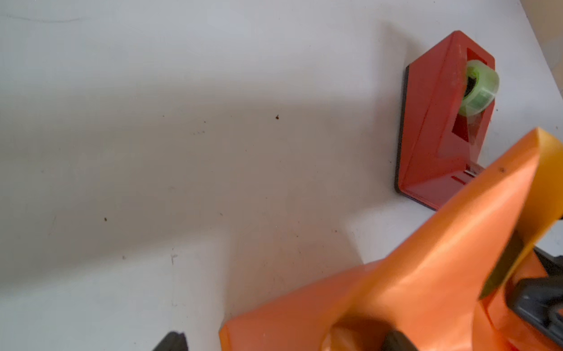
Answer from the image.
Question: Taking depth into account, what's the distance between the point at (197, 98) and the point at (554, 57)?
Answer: I get 694 mm.

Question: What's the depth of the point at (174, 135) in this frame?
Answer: It's roughly 219 mm from the lens.

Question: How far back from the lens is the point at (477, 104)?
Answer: Its depth is about 271 mm.

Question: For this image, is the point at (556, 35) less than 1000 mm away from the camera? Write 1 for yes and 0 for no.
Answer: 1

